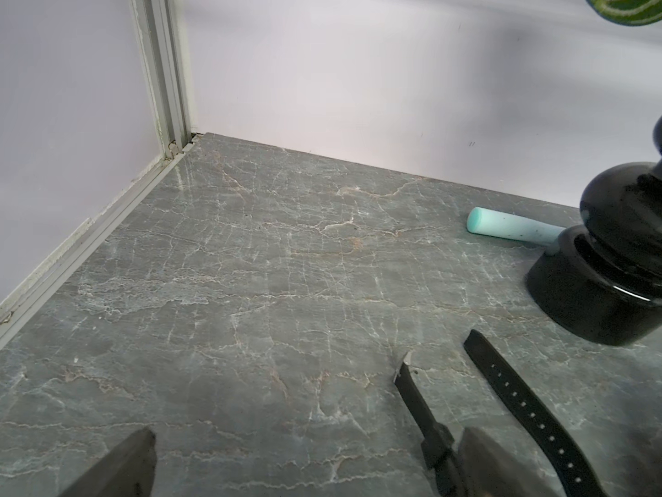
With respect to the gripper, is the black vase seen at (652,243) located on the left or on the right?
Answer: To grasp the black vase seen at (652,243), the jaws have to slide right.
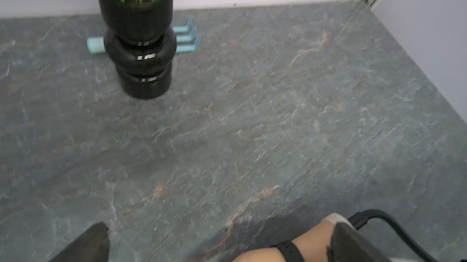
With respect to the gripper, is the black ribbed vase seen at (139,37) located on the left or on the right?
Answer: To grasp the black ribbed vase seen at (139,37), the jaws have to slide left.
